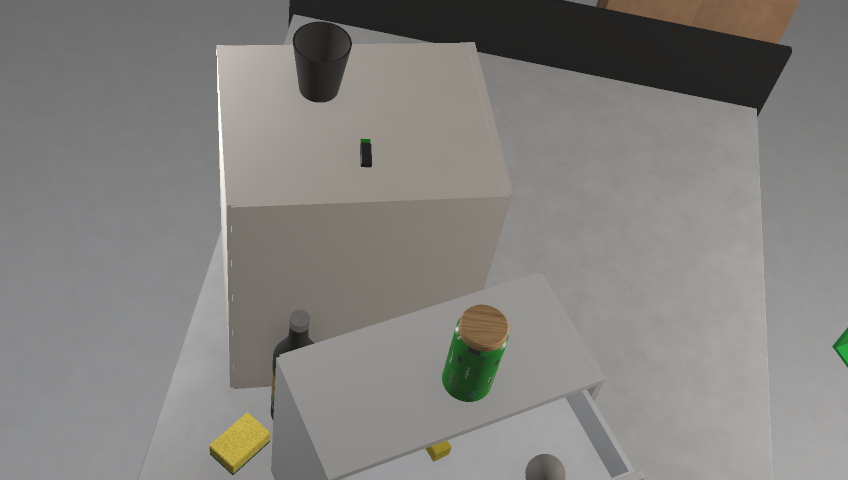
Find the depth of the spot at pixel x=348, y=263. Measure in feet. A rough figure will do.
The camera is separated from the spot at pixel x=348, y=263 by 5 feet.
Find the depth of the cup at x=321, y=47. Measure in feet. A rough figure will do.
The camera is separated from the cup at x=321, y=47 by 5 feet.
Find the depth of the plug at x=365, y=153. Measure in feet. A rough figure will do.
The camera is separated from the plug at x=365, y=153 by 5 feet.
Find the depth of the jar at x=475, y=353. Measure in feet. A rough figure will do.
The camera is separated from the jar at x=475, y=353 by 5 feet.
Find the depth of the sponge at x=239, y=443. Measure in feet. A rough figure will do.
The camera is separated from the sponge at x=239, y=443 by 6 feet.
